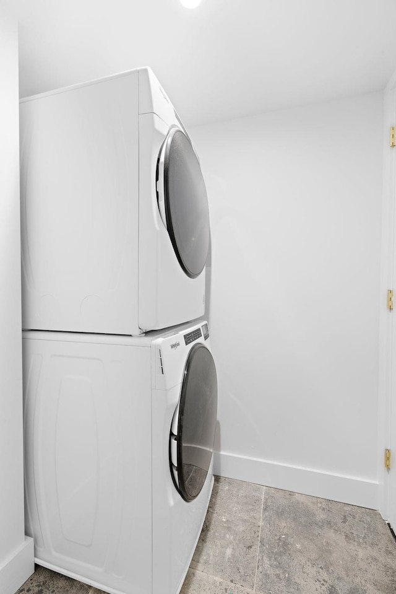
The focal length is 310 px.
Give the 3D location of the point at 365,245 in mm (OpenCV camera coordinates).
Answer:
(974, -298, 1789)

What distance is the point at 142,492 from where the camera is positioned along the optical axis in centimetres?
112

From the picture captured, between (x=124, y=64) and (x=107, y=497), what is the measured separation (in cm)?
199

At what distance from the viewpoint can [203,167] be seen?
211 cm

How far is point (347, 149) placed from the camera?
1.81 meters

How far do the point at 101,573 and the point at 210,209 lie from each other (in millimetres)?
1955

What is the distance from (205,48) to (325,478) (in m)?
2.41

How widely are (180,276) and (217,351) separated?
946 mm

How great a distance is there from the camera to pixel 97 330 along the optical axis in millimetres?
1181

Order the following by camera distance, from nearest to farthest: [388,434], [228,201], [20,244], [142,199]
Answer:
[142,199] < [20,244] < [388,434] < [228,201]

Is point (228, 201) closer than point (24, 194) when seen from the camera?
No

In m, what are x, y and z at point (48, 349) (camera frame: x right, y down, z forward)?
(-0.62, 0.21, 1.27)

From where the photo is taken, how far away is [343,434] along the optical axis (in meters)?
1.84

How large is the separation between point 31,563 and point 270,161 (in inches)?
94.4

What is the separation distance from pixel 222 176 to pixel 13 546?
2.18 meters

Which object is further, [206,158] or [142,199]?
[206,158]

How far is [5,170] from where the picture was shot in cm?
121

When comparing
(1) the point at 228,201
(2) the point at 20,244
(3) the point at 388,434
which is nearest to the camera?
(2) the point at 20,244

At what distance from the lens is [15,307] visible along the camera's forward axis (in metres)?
1.26

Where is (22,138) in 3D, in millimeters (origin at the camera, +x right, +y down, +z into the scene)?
(-744, -671, 1309)

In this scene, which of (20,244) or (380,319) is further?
(380,319)

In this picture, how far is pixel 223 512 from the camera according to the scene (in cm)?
171

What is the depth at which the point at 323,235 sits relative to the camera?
1.87 meters
